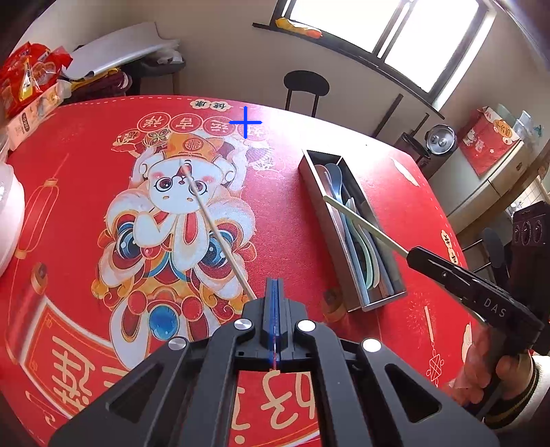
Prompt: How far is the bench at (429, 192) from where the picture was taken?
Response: The bench at (429, 192) sits about 55.0 cm away.

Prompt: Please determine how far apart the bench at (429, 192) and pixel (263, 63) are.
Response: It comes to 102.6 cm.

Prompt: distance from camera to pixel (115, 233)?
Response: I'd estimate 22.0 cm.

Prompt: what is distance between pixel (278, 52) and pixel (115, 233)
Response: Straight line: 115.9 cm.

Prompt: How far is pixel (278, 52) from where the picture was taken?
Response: About 84.5 cm.

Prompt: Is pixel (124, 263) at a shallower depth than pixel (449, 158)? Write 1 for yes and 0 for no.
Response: 1

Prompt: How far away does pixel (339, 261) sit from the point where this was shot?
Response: Maybe 27.6 cm.

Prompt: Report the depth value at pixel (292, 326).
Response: I'd say 8.3 cm.

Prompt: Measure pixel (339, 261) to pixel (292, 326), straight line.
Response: 21.0 cm

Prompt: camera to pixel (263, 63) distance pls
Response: It's roughly 89.6 cm from the lens.

